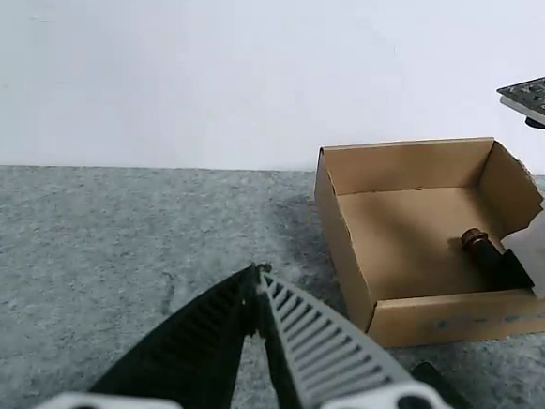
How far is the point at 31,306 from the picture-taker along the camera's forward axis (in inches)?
11.38

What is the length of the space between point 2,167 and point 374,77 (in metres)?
0.408

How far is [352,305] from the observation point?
0.898 ft

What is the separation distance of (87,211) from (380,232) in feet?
0.869

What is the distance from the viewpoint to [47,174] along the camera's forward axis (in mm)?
458

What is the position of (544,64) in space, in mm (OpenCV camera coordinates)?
(263, -136, 406)

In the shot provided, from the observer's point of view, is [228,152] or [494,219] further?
[228,152]

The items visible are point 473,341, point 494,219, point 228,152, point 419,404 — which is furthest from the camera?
point 228,152

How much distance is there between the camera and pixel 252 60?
415 millimetres

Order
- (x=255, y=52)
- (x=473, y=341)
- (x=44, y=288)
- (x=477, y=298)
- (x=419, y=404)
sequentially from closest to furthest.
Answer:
(x=419, y=404), (x=477, y=298), (x=473, y=341), (x=44, y=288), (x=255, y=52)

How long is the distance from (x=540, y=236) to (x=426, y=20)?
24.7cm

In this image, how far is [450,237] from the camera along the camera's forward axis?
0.355m

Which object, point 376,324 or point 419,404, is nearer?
point 419,404

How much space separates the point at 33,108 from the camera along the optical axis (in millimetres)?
446

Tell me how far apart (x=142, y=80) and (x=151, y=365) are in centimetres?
39.0

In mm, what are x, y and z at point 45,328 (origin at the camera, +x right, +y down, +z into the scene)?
(-144, 79, 272)

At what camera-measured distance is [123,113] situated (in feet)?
1.463

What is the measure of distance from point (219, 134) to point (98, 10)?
0.517ft

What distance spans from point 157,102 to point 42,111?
4.75 inches

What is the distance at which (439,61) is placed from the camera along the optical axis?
40.9cm

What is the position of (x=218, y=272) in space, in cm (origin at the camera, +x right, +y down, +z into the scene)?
(-4.1, 5.1, 32.0)

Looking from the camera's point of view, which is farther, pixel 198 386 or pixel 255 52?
pixel 255 52

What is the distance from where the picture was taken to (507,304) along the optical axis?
24.3cm
